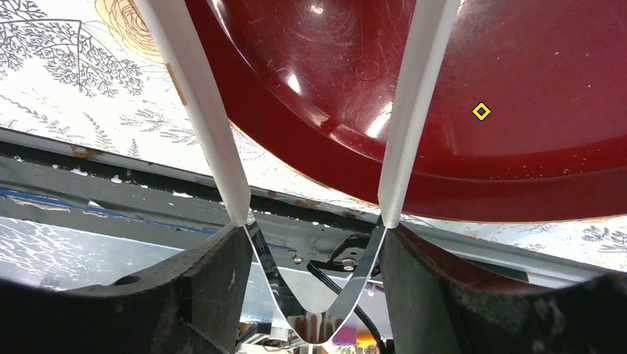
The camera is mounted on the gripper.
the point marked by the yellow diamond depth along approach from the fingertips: 0.04 metres
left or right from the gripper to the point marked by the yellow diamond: right
